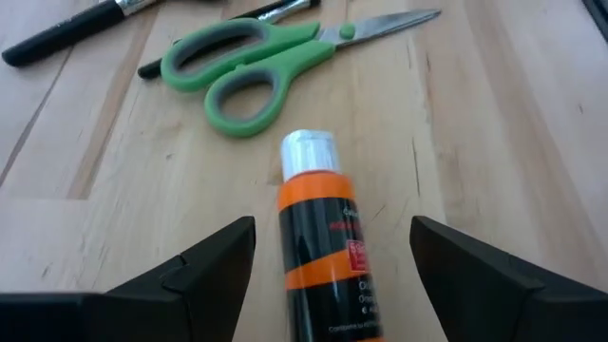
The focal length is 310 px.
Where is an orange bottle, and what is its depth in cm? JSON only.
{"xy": [332, 304], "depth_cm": 10.1}
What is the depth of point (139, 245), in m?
0.14
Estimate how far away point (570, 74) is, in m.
0.20
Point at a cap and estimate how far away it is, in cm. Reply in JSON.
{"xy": [309, 153], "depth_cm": 13.2}
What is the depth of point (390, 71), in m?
0.19
